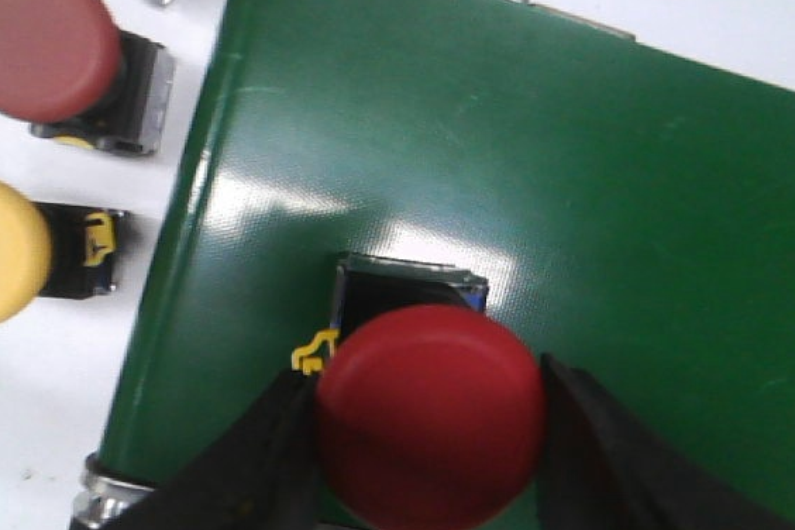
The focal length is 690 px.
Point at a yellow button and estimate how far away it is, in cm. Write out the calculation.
Pixel: (13, 247)
Opposite edges: (13, 189), (13, 315)
Apparent size = 315 - 189 = 126 px
True size ≈ 3.1 cm
Depth = focal length * true size / apparent size = 690 * 3.1 / 126 = 17.0 cm
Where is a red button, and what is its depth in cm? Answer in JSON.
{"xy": [430, 398], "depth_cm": 11.0}
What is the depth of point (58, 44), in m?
0.17
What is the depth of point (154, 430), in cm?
18.1
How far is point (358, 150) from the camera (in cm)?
18.8
